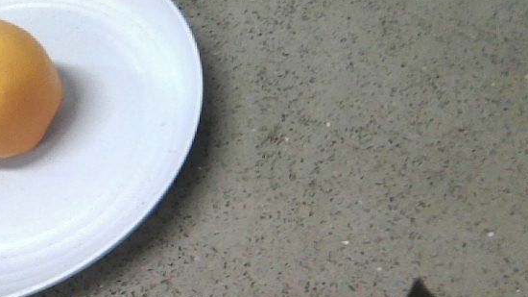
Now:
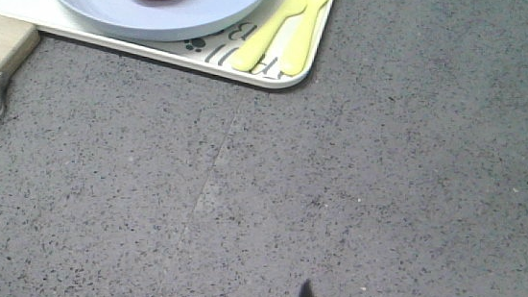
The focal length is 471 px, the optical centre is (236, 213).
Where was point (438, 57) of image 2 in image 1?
out of view
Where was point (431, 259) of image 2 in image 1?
[429, 187]
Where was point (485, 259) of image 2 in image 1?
[499, 177]
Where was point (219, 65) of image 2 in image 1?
out of view
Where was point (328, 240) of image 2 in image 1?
[294, 185]
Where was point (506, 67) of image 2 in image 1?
out of view
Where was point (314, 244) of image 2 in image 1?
[276, 194]
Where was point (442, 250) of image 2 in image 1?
[442, 174]
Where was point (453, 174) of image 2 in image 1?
[447, 69]
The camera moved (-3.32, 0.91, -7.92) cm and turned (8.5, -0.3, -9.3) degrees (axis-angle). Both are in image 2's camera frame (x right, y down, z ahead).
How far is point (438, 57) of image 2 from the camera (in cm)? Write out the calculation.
Match in image 1: out of view, so can't triangulate
Depth ≈ 44.4 cm
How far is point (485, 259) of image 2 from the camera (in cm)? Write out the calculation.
Match in image 1: (499, 177)
Lens distortion: small
With the camera's turn undone = (499, 177) rotated by (-8.5, 0.3, 9.3) degrees = (501, 290)
Parallax in y = 290 - 259 = 31 px
Pixels from centre = 290 - 213 = 77 px
Depth = (focal length · move down - pixels from centre · move ahead) / parallax = (471 · 0.91 - 77 · (-7.92)) / 31 = (428.61 - (-609.84)) / 31 = 1038.45 / 31 = 33.5 cm
